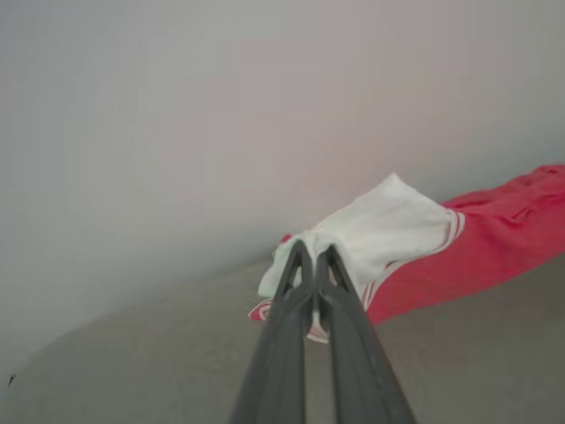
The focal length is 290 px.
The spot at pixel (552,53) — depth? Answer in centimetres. 30.5 centimetres
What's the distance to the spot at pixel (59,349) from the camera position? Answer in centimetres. 34.3 centimetres
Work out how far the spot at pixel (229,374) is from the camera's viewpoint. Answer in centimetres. 26.8 centimetres
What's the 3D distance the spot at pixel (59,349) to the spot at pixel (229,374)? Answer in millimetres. 212 millimetres
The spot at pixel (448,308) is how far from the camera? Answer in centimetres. 25.6 centimetres
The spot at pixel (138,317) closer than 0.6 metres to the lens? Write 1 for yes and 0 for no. 1
